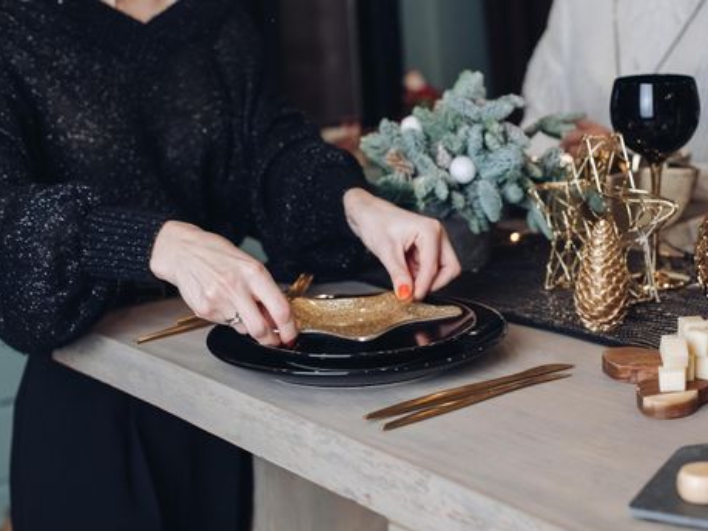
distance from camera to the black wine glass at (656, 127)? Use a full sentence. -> From the viewpoint of this photo, the black wine glass at (656, 127) is 1.81m away.
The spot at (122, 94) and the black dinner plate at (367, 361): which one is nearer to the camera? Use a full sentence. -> When the spot at (122, 94) and the black dinner plate at (367, 361) are compared by distance to the camera, the closer is the black dinner plate at (367, 361).
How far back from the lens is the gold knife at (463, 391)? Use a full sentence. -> From the viewpoint of this photo, the gold knife at (463, 391) is 1.56m away.
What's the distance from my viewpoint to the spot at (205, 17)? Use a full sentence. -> From the viewpoint of this photo, the spot at (205, 17) is 2.16m away.
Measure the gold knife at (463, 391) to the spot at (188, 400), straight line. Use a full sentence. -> From the gold knife at (463, 391) to the spot at (188, 400) it is 0.29m.
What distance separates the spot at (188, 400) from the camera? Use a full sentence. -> Looking through the camera, the spot at (188, 400) is about 1.69m away.
